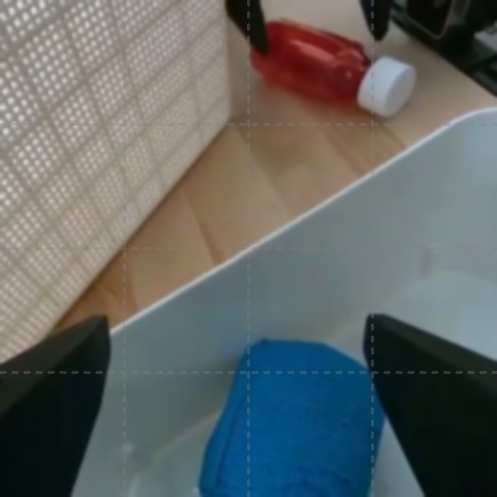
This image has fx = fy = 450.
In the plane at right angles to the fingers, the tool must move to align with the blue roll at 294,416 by 19 millimeters to the right and 36 millimeters down.
